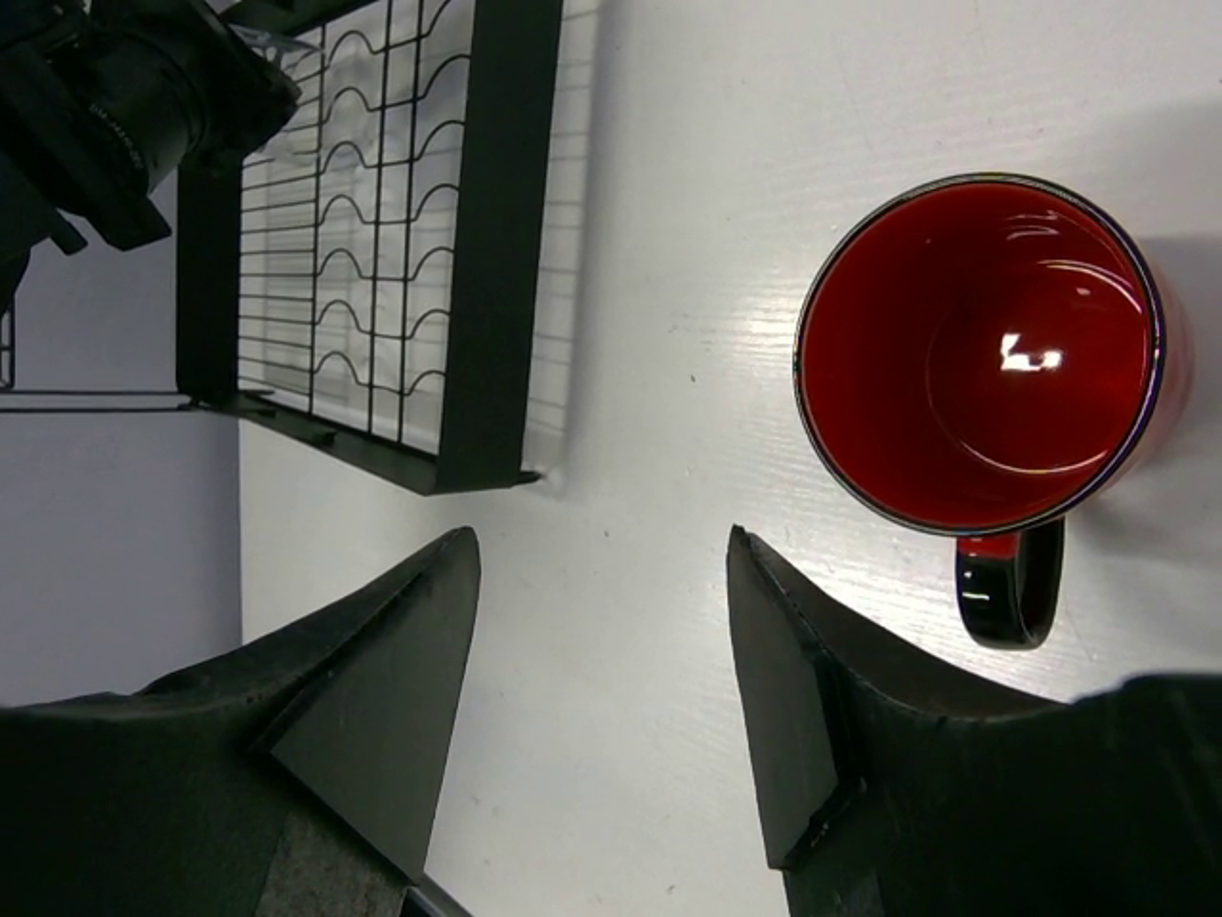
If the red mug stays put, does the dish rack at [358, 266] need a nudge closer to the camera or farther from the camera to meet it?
closer
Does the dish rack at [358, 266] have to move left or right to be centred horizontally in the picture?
right
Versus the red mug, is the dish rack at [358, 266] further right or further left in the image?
left
